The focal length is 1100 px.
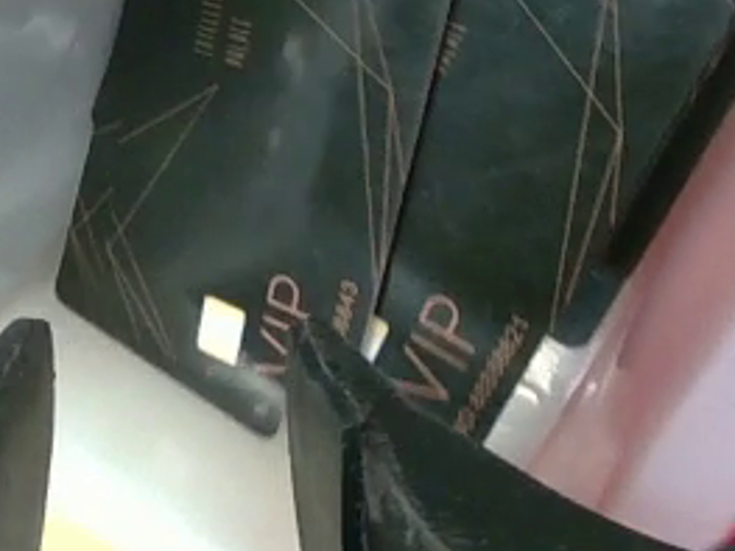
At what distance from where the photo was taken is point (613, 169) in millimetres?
168

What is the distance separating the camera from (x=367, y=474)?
94 millimetres

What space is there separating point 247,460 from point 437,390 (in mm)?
37

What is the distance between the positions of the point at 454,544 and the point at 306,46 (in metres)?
0.11

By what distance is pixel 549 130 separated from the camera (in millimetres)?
169

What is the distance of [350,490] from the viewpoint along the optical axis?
3.66 inches

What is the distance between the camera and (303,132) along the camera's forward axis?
0.593ft

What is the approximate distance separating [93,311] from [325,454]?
4.41 inches

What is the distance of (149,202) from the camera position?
0.20 metres

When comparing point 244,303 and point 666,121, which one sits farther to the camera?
point 244,303

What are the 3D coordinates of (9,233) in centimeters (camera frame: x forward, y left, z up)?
(19.1, 6.4, 0.7)

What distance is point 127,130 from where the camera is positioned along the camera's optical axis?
0.630 ft

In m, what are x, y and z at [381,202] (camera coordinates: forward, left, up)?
(0.180, -0.002, 0.012)

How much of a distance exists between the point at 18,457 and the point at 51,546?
0.15 m

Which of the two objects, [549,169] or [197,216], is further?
[197,216]

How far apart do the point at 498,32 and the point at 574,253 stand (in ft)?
0.12

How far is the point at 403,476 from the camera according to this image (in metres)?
0.09

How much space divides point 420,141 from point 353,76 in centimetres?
1.5

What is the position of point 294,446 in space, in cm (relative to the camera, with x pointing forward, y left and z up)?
(13.2, 0.9, -2.0)

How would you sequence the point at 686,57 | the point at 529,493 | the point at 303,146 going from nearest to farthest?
the point at 529,493 < the point at 686,57 < the point at 303,146

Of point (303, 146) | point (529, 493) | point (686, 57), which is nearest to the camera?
point (529, 493)

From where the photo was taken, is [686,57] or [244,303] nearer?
[686,57]

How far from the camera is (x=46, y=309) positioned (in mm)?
208
